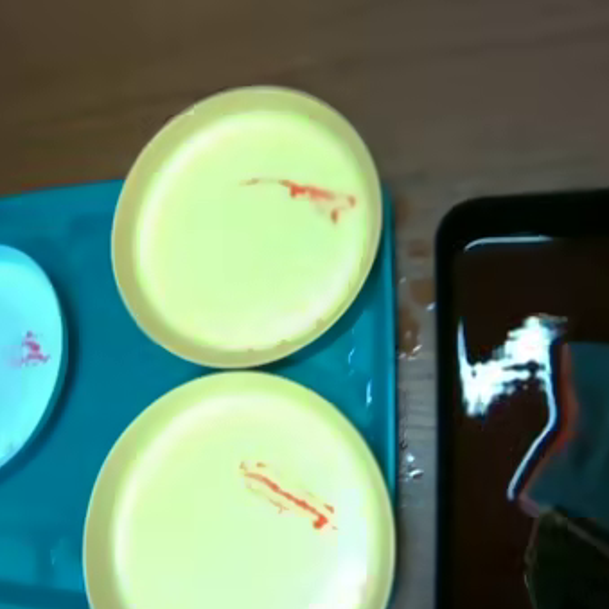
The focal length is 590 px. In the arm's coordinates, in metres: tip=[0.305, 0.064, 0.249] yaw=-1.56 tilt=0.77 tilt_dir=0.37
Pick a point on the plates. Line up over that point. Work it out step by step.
Plates: pixel (238, 512)
Where the gripper would land: (389, 502)
Error right in the image ~ -0.089 m
Error up in the image ~ -0.007 m
Image right, in the arm's axes = (cos(yaw), sin(yaw)) = (cos(-1.56), sin(-1.56)) = (0.011, -1.000)
Image up, in the arm's axes = (-sin(yaw), cos(yaw)) = (1.000, 0.011)
Move = error right * image right + error up * image up = -0.089 * (0.011, -1.000) + (-0.007) * (1.000, 0.011) = (-0.008, 0.089) m
Goal = tip + move = (0.305, 0.064) + (-0.008, 0.089) = (0.297, 0.153) m
Distance to move = sqrt((-0.008)**2 + 0.089**2) = 0.089 m
Lined up before moving (within 0.02 m)? 0.089 >= 0.02, so no
